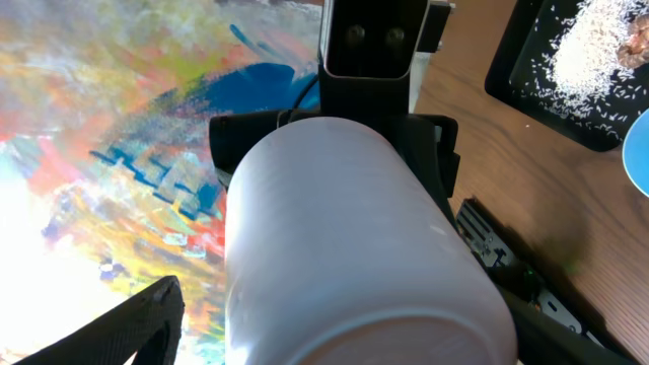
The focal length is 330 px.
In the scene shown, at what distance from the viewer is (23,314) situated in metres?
1.104

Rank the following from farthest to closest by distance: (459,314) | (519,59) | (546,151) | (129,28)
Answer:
1. (129,28)
2. (519,59)
3. (546,151)
4. (459,314)

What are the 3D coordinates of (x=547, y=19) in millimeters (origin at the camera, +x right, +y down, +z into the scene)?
(358, -256, 516)

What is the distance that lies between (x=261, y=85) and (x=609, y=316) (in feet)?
2.602

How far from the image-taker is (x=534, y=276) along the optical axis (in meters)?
0.498

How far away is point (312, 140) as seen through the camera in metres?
0.102

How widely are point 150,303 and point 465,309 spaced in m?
0.070

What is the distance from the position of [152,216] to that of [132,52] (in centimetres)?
47.7

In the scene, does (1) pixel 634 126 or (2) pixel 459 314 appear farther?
(1) pixel 634 126

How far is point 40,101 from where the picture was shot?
2.532 feet

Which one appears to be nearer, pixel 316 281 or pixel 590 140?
pixel 316 281

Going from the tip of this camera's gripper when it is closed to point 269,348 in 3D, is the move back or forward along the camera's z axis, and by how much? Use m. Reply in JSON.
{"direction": "back", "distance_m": 0.037}

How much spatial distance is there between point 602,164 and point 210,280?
113.1cm

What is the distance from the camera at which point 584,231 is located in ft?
1.490

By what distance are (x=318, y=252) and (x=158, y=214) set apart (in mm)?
1056

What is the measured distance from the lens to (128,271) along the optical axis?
3.574ft

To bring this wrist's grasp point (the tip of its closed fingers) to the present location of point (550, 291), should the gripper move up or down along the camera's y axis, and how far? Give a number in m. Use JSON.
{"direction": "down", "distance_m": 0.126}

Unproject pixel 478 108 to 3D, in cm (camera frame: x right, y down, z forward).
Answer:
(32.3, -14.8, 67.5)

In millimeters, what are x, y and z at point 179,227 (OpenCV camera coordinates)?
(-444, 147, 1030)

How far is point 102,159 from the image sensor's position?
0.870 meters

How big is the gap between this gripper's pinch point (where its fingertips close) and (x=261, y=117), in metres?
0.172

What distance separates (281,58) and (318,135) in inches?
30.43

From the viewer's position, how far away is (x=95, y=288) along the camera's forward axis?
1.103m

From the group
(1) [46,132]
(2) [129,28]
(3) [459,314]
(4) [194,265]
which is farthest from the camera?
(4) [194,265]

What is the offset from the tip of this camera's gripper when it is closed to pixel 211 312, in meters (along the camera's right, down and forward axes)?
(-0.424, 0.474, 1.168)

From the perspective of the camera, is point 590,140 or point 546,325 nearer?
point 546,325

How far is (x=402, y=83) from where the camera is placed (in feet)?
0.539
